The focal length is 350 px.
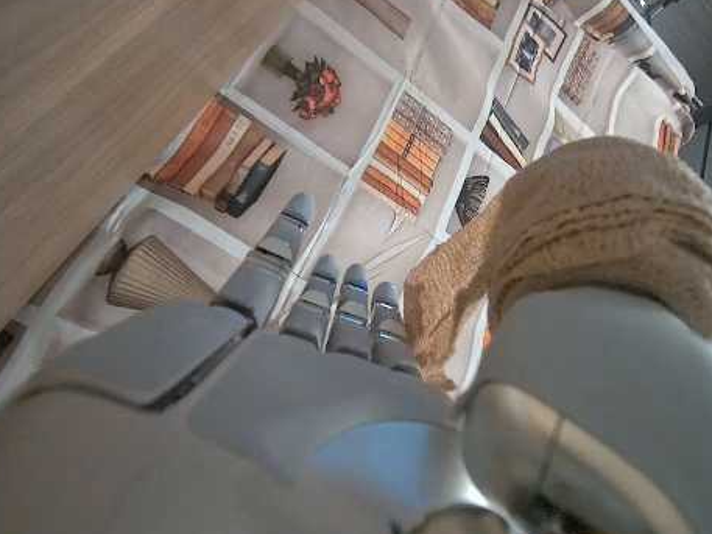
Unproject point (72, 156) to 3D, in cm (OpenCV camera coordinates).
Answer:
(-22.6, -8.2, 30.2)

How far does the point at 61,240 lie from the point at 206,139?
190 mm

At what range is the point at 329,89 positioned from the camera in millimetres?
528

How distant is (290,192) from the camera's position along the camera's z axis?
478 millimetres

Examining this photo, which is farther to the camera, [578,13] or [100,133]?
[578,13]

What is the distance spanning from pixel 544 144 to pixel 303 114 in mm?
467

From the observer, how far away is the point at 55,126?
270 millimetres

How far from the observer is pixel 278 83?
1.657ft

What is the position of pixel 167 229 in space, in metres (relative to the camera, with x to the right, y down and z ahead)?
(-0.213, -0.039, 0.418)

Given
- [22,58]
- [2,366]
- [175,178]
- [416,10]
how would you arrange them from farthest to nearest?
1. [416,10]
2. [175,178]
3. [2,366]
4. [22,58]

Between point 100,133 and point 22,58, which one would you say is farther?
point 100,133

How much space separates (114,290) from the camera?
0.39 meters

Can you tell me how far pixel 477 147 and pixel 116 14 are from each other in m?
0.51

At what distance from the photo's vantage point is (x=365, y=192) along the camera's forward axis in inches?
20.28

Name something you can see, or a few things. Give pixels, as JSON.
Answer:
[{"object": "wrap", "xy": [589, 231]}]

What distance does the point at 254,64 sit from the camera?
19.62 inches

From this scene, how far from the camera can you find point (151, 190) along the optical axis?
0.43m

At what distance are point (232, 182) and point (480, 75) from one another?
1.567ft
